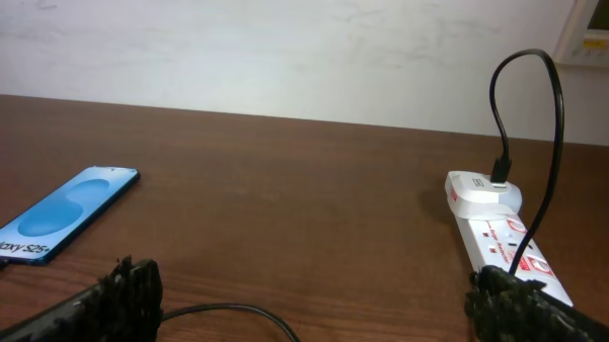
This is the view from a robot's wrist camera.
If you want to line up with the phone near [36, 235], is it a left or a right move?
left

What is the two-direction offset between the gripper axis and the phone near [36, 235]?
282 mm to the left and 131 mm down

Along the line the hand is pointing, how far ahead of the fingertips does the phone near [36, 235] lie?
187 mm

